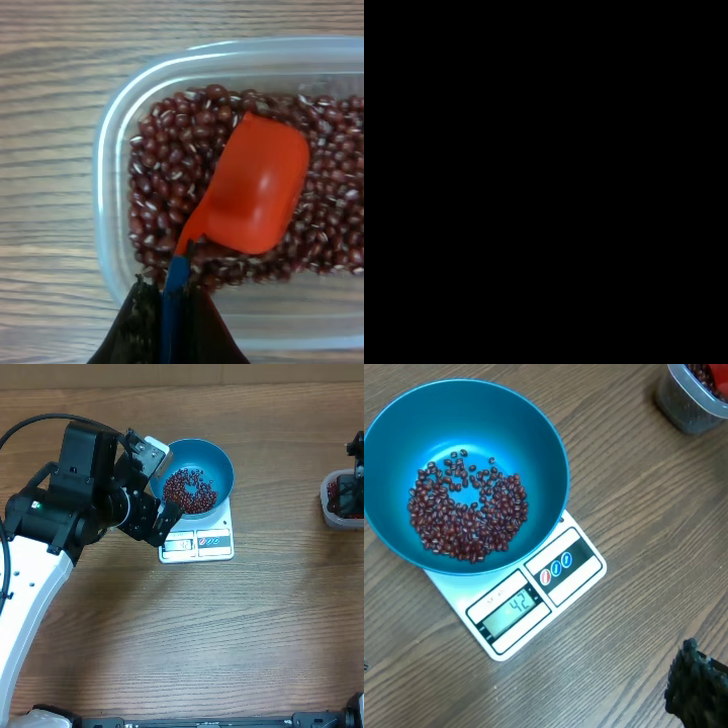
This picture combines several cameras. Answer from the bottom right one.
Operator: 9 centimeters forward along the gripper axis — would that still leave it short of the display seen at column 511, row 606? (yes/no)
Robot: Yes
